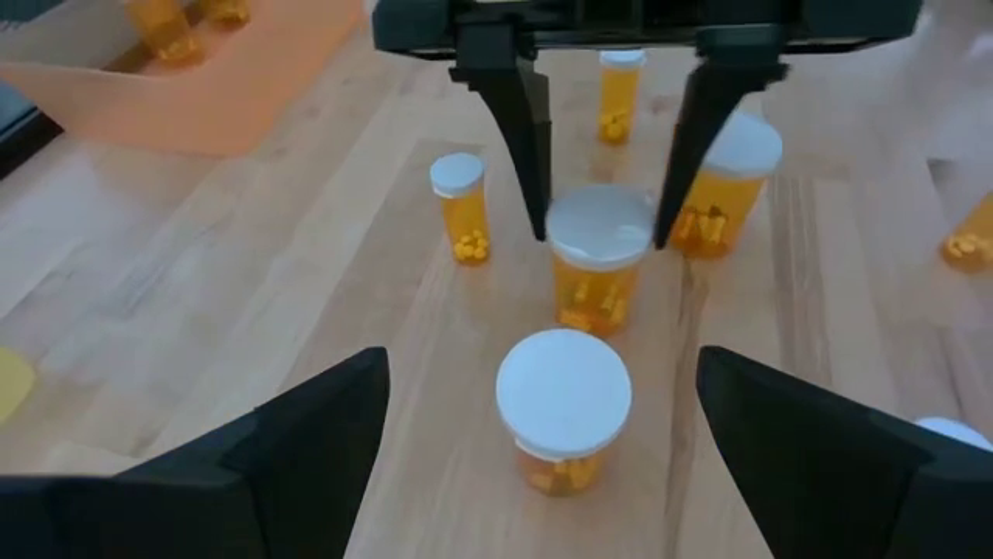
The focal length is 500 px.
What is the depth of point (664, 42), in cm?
18.4
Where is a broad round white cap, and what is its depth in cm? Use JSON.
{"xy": [456, 170], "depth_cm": 24.5}
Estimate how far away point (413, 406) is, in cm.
23.8
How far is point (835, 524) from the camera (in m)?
0.070
